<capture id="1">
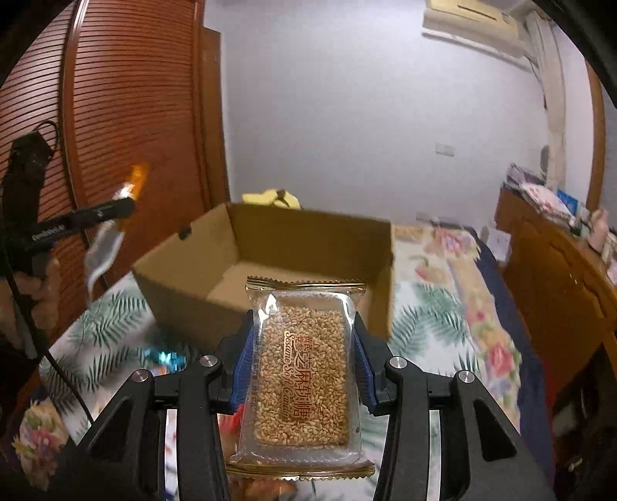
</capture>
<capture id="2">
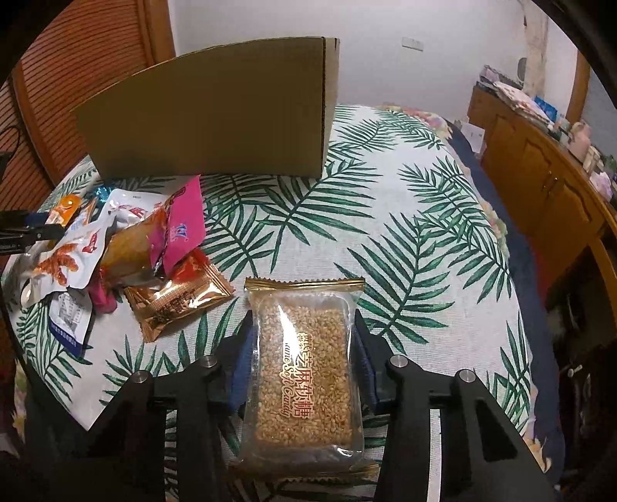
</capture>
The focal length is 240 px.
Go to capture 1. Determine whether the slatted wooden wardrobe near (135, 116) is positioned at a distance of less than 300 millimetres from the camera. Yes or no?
no
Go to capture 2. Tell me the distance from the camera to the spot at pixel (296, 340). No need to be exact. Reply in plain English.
Looks like 99 millimetres.
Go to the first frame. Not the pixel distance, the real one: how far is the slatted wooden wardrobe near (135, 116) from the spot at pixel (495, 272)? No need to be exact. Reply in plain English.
Roughly 1708 millimetres.
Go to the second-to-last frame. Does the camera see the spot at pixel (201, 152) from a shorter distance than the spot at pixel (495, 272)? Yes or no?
no
